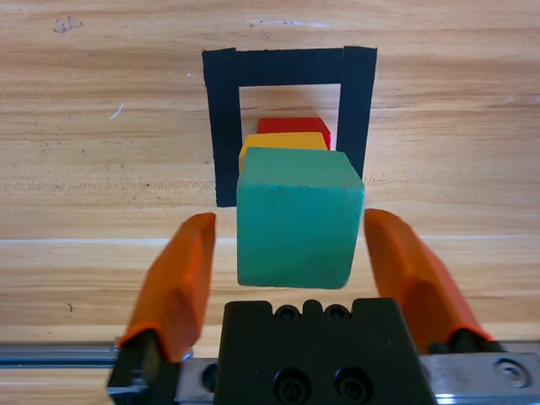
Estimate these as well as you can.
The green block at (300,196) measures 3.9 cm across.
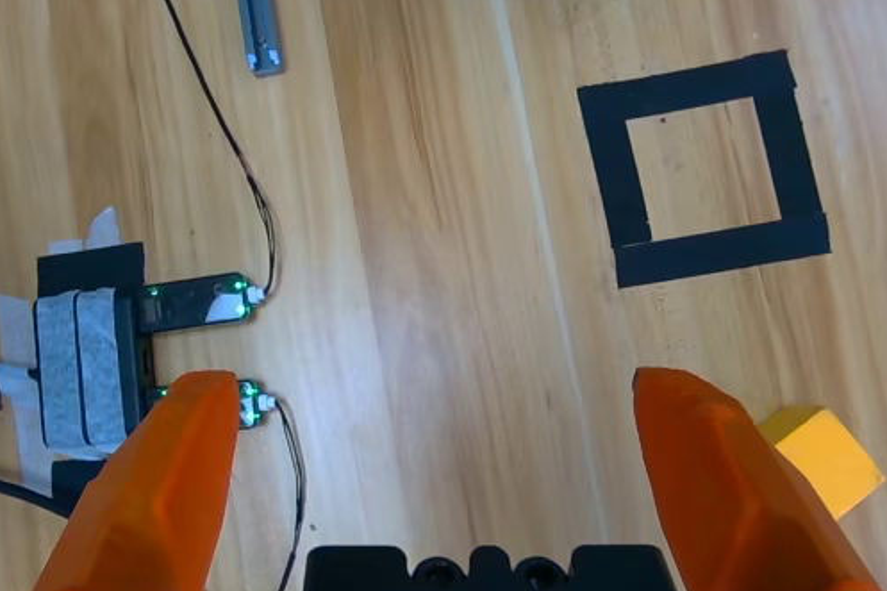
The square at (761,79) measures 10.0 cm across.
